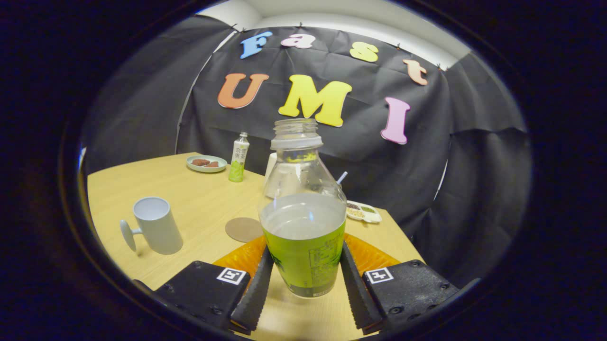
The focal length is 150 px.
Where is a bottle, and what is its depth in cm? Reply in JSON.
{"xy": [302, 201], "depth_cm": 9.5}
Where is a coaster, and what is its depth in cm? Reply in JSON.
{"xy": [243, 228], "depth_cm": 30.7}
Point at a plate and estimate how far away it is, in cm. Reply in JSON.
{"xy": [207, 169], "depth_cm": 56.8}
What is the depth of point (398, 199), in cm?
70.7
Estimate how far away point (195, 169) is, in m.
0.55
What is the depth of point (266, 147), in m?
0.75
